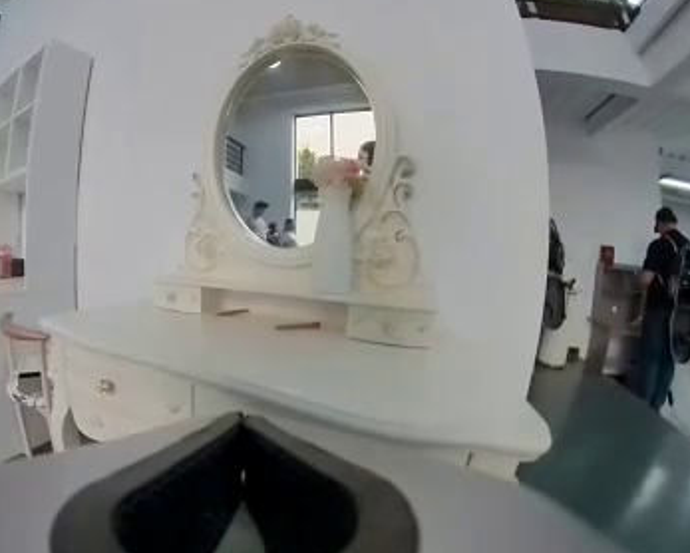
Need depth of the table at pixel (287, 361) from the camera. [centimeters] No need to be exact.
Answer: About 49 centimeters
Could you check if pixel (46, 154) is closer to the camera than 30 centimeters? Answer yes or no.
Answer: No
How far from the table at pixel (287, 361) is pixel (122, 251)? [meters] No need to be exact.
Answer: About 0.87 meters
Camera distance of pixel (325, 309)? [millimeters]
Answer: About 756 millimeters
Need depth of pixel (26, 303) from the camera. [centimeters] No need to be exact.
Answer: About 76 centimeters
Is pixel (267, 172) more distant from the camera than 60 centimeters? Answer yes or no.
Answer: Yes
